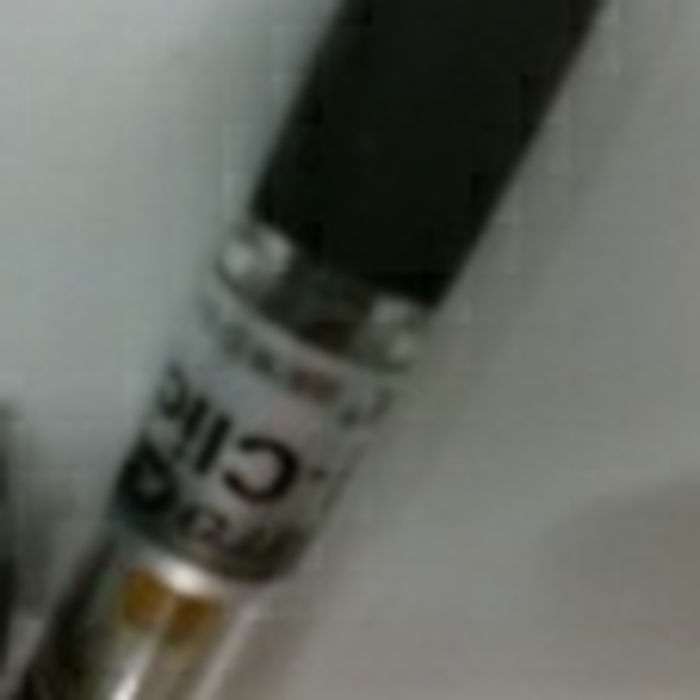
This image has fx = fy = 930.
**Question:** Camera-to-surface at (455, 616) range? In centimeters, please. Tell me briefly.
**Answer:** The surface at (455, 616) sits about 6.5 centimeters away.

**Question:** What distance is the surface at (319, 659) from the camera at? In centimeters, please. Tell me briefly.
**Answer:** 6.6 centimeters from the camera.

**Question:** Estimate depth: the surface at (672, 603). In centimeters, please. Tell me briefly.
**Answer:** Maybe 6.4 centimeters.

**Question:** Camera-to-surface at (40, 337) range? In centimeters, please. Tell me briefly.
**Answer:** Close to 5.9 centimeters.

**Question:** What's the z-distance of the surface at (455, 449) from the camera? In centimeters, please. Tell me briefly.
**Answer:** Looks like 6.1 centimeters.

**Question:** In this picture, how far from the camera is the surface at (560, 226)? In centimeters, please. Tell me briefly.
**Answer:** 5.6 centimeters.

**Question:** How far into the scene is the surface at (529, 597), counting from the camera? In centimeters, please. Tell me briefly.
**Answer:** I'd estimate 6.4 centimeters.

